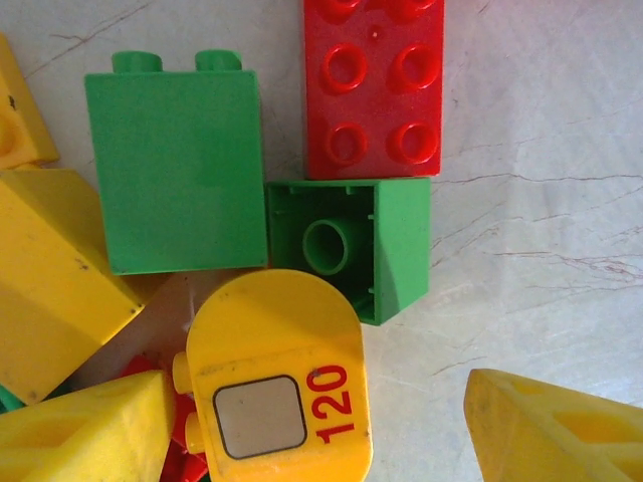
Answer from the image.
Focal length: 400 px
- Seen from the camera, does reaching the yellow-orange lego at (x=271, y=366) from its right put the hand between the hollow yellow-orange brick at (x=63, y=303) and the yellow-orange lego at (x=271, y=366)?
A. yes B. no
- B.
- If the two objects switched spots, which would shift left in the camera's view, the hollow yellow-orange brick at (x=63, y=303) or the yellow-orange lego at (x=271, y=366)?
A. the yellow-orange lego B. the hollow yellow-orange brick
- A.
- A curtain is raised over the photo from its bottom edge. Which of the green brick at (x=354, y=233) or the yellow-orange lego at (x=271, y=366) gets covered first?
A. the yellow-orange lego B. the green brick
- A.
